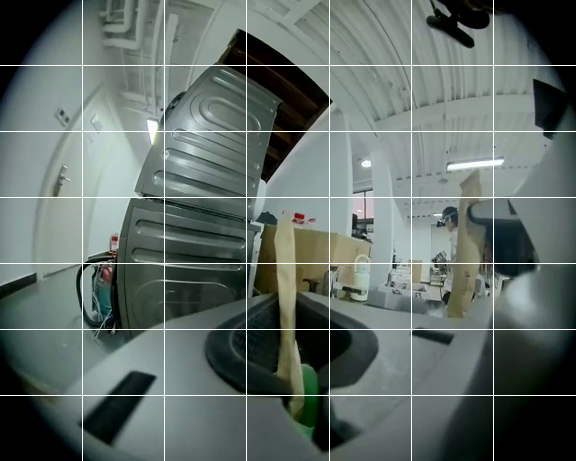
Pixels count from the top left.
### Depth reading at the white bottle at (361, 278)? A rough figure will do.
59cm

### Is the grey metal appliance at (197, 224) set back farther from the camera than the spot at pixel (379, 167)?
No

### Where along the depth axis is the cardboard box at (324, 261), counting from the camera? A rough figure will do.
56cm

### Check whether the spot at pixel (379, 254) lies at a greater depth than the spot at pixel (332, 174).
Yes

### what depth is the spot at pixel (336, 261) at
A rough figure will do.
55cm

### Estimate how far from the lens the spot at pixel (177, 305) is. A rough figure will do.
37cm

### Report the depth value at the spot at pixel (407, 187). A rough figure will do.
265cm

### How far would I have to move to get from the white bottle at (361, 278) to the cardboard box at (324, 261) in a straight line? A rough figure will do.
23cm

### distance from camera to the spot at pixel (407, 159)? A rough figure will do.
196cm

